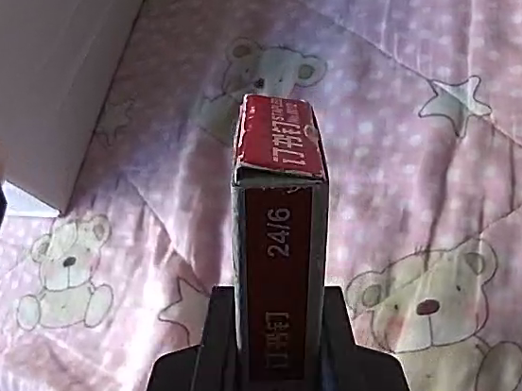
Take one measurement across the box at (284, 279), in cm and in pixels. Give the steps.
Physical size ≈ 1.4 cm
Endpoints: (235, 279), (322, 279)
Apparent size = 322 − 235 = 87 px
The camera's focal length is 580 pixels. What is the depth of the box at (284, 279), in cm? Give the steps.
Depth = focal length × physical size / apparent size = 580 × 1.4 / 87 = 9.3 cm
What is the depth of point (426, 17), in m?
0.24
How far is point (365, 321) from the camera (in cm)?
18.8
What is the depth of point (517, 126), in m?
0.20
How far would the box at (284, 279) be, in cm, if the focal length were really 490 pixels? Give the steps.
Depth = focal length × physical size / apparent size = 490 × 1.4 / 87 = 7.9 cm
